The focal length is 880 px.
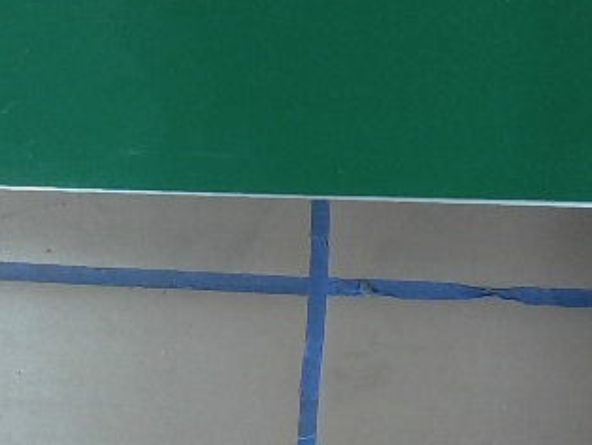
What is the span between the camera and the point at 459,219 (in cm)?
47.2

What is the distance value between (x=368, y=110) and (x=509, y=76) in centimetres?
6.3

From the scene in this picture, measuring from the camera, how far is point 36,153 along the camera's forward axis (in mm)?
385

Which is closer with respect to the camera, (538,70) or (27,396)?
(538,70)

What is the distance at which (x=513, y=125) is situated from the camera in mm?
399

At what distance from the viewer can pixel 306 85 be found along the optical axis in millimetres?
393

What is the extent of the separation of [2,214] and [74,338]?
0.252ft

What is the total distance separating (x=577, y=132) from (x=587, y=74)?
0.083 feet

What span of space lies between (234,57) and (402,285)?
158 mm

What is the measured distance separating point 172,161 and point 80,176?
0.042 meters

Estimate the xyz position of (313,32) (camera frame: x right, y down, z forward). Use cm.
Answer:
(0.7, -8.2, 39.3)

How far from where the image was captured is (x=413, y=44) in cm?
39.6

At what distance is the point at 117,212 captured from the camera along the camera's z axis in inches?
18.11

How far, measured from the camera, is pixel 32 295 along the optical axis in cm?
45.9

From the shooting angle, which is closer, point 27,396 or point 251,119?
point 251,119

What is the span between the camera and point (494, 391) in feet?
1.574

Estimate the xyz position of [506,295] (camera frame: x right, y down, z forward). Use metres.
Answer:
(0.111, 0.039, 0.476)

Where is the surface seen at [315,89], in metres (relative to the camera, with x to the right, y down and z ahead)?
(0.008, -0.058, 0.393)

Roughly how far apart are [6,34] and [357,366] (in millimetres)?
245

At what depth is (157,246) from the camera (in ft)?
1.518

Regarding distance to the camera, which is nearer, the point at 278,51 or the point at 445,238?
the point at 278,51
